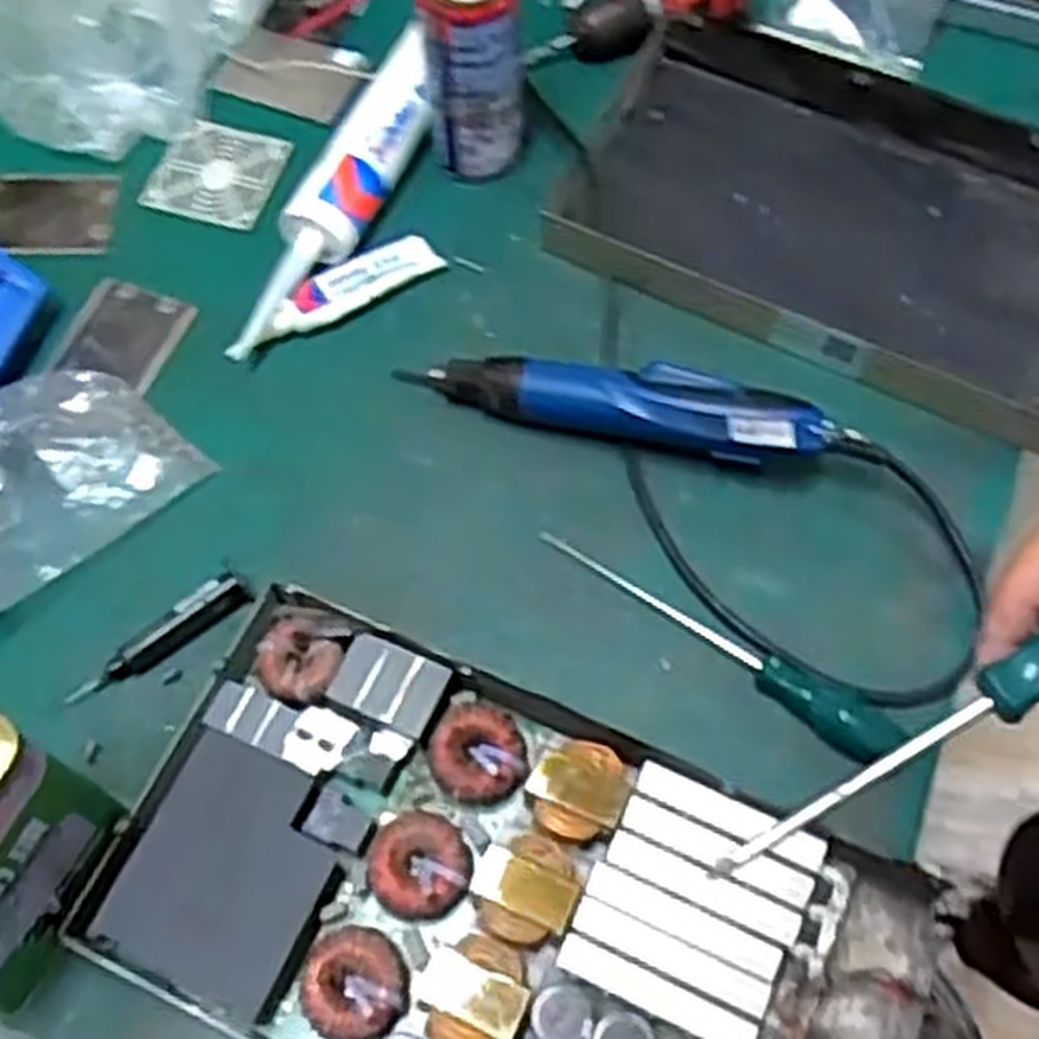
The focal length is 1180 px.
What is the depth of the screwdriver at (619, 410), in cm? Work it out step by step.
Edge pixels: (402, 372), (824, 451)
True size across the view ≈ 26.5 cm
Size in the image = sqrt((824 - 402)^2 + (451 - 372)^2) = 429 px
Distance = focal length * true size / size in the image = 1180 * 26.5 / 429 = 72.9 cm
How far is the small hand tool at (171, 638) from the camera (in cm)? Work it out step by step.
Edge pixels: (68, 704), (246, 579)
True size across the view ≈ 12.5 cm
Size in the image = sqrt((246 - 68)^2 + (704 - 579)^2) = 218 px
Distance = focal length * true size / size in the image = 1180 * 12.5 / 218 = 67.7 cm
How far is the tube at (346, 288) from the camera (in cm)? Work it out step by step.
Edge pixels: (265, 338), (437, 252)
True size across the view ≈ 12.8 cm
Size in the image = sqrt((437 - 265)^2 + (338 - 252)^2) = 192 px
Distance = focal length * true size / size in the image = 1180 * 12.8 / 192 = 78.7 cm
